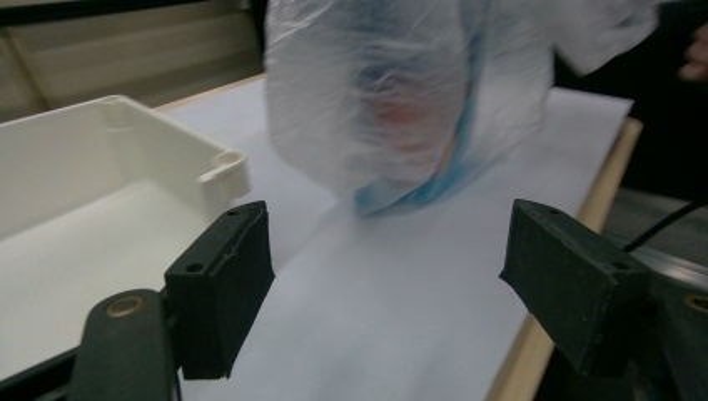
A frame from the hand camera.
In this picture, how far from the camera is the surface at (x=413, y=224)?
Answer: That's 11.5 inches.
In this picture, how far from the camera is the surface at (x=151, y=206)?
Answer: That's 12.4 inches.
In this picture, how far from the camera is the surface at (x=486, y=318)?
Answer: That's 8.7 inches.
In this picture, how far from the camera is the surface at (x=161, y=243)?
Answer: That's 10.9 inches.
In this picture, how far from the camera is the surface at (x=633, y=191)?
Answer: That's 50.7 inches.
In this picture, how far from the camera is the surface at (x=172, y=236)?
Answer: That's 11.2 inches.
